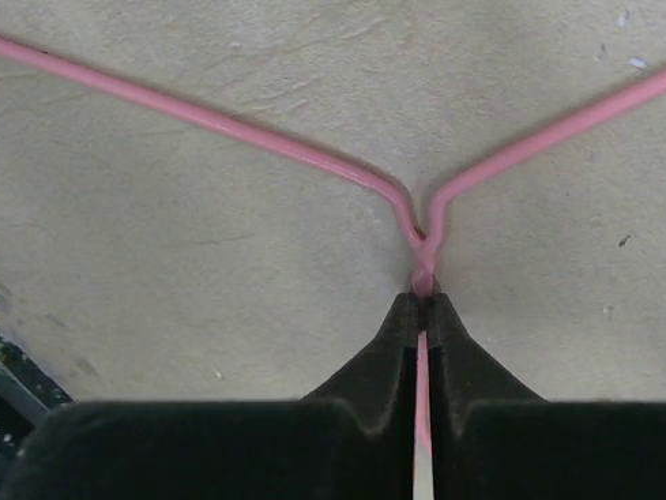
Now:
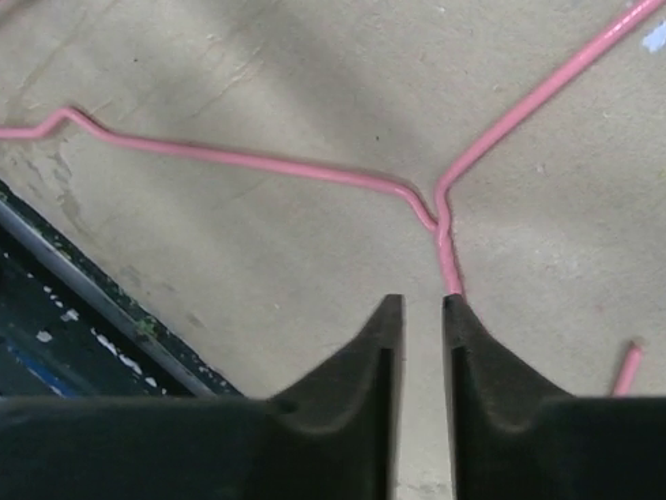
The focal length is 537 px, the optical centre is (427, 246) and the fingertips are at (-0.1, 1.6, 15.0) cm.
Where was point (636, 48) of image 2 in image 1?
out of view
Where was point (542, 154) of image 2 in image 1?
[615, 297]
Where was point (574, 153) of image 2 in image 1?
[648, 304]
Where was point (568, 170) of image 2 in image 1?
[634, 320]
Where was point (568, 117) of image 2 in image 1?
[658, 270]
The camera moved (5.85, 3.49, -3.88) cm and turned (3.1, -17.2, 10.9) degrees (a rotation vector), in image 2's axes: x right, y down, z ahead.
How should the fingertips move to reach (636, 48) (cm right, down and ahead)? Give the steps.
Same point in image 1: out of view, so can't triangulate
Depth by eye ≈ 14.0 cm
Right of the camera = (x − centre x) × depth / focal length = (636 − 427) × 14.0 / 537 = 5.4 cm
Down from the camera = (y − centre y) × depth / focal length = (48 − 246) × 14.0 / 537 = -5.2 cm
From the fingertips = (right, down, depth) − fingertips = (5.4, -5.2, 14.0) − (-0.1, 1.6, 15.0) = (5.5, -6.8, -1.0) cm
Between the fingers? no
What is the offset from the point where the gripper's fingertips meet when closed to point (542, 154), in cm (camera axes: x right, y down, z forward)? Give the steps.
Same point in image 1: (615, 297)
Lens distortion: small
Corrected for the turn = (615, 297) rotated by (-3.1, 17.2, -10.9) degrees = (836, 278)
Shift in x = 836 − 542 = 294 px
Pixels from centre = 836 − 427 = 409 px
Depth = (focal length × move right − pixels from centre × move ahead) / shift = (537 × 5.85 − 409 × (-3.88)) / 294 = (3141.45 − (-1586.92)) / 294 = 4728.37 / 294 = 16.1 cm
Right of the camera = (x − centre x) × depth / focal length = (542 − 427) × 16.1 / 537 = 3.4 cm
Down from the camera = (y − centre y) × depth / focal length = (154 − 246) × 16.1 / 537 = -2.8 cm
From the fingertips = (right, down, depth) − fingertips = (3.4, -2.8, 16.1) − (-0.1, 1.6, 15.0) = (3.5, -4.4, 1.1) cm
Between the fingers? no
